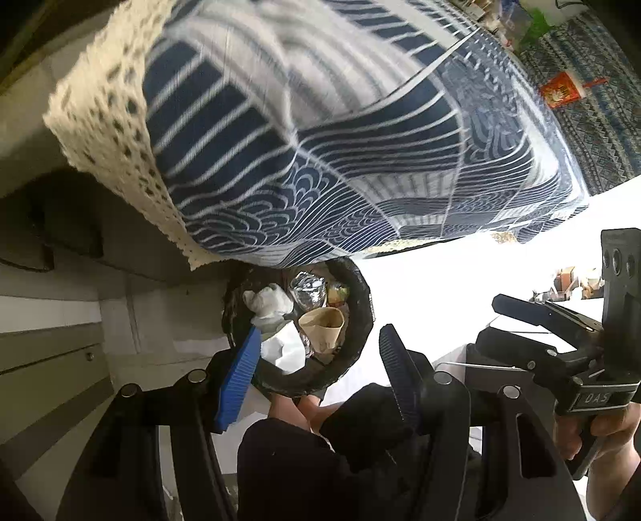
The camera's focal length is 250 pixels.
Operator: Which of the surface at (401, 352) and the brown paper cup located at (323, 325) is at the greater distance from the camera?
Robot: The brown paper cup located at (323, 325).
Operator: Which of the black trash bin located at (357, 305) and the blue wave-patterned tablecloth located at (341, 140) is at the greater distance from the camera?
Robot: The black trash bin.
Operator: Which of the surface at (402, 261) and the crumpled white tissue located at (271, 301) is at the greater distance from the camera?
Robot: The surface at (402, 261).
Operator: Which of the surface at (420, 269) and the surface at (260, 136) is at the greater distance from the camera?
Robot: The surface at (420, 269).
Operator: Which of the surface at (206, 134) and the surface at (179, 327) is at the greater distance from the camera?
Robot: The surface at (179, 327).
Operator: Tell me the distance from the viewpoint to the surface at (323, 231). A rough figure will do.
Robot: 0.25 meters.
Operator: How much is the distance from the crumpled white tissue located at (271, 301) to the blue wave-patterned tablecloth located at (341, 140)? A rough figure will do.
Robot: 0.36 meters.
